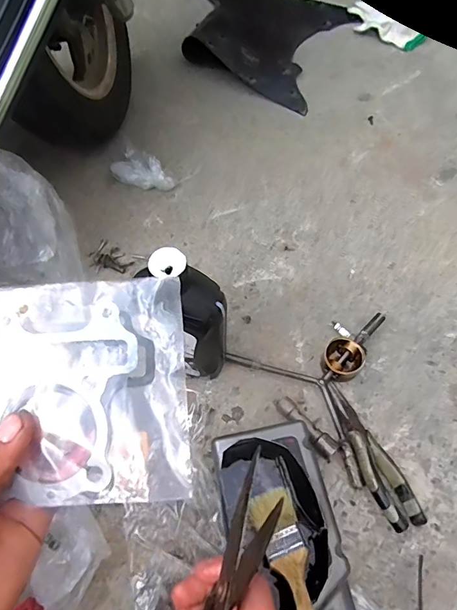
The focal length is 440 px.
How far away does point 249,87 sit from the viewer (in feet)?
2.953

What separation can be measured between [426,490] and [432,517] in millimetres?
29

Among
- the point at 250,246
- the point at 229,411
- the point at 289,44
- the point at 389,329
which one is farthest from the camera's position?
the point at 289,44

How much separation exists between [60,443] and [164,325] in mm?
96

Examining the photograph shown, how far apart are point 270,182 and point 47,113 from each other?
37.8cm

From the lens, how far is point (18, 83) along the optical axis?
0.464m

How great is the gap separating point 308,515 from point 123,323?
364 millimetres

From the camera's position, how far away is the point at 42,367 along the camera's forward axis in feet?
0.889

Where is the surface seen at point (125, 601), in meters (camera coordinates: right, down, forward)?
(-0.112, 0.323, 0.471)

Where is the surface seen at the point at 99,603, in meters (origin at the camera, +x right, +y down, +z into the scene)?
(-0.141, 0.325, 0.470)

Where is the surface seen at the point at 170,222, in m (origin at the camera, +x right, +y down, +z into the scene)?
(-0.097, -0.137, 0.731)

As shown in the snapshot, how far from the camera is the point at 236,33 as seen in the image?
3.101 feet

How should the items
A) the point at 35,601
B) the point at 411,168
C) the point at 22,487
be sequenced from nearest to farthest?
1. the point at 22,487
2. the point at 35,601
3. the point at 411,168

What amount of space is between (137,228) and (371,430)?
469mm

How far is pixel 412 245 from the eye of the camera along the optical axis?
0.706 meters

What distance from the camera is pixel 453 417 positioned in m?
0.573

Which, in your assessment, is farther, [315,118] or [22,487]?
[315,118]

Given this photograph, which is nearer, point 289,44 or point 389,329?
point 389,329

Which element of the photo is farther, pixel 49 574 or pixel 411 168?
pixel 411 168

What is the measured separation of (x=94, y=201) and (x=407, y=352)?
554 millimetres

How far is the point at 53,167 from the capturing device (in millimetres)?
761

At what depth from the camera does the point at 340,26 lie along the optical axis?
1.006 m

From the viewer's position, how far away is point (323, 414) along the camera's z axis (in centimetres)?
57.1
